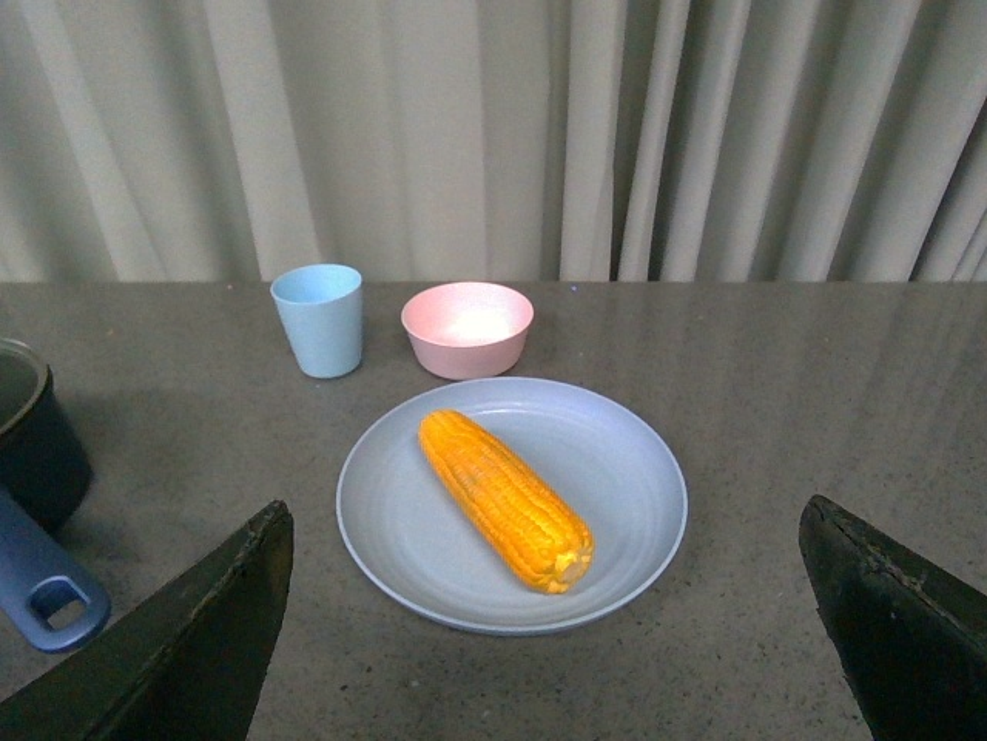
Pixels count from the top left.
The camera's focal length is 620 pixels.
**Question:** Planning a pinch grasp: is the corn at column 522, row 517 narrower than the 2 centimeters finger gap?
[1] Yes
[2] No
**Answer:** [2]

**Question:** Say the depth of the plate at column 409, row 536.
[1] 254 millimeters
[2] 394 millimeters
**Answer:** [2]

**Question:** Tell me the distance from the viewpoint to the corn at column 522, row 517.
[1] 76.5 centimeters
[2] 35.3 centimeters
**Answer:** [2]

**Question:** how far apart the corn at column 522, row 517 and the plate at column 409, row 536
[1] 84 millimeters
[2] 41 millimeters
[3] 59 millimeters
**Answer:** [1]

